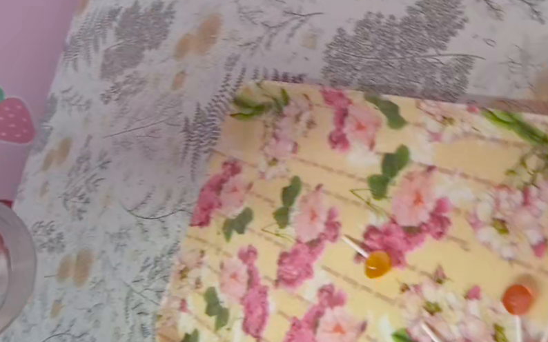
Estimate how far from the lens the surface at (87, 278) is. Around 53.8 centimeters.
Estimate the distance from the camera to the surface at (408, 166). The depth is 28.3 centimeters.
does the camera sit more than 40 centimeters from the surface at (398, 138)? no
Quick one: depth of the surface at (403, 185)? 28.1 centimeters from the camera.
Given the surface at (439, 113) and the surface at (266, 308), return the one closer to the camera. The surface at (439, 113), by the look of it.
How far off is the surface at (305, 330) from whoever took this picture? 30.9 centimeters from the camera.
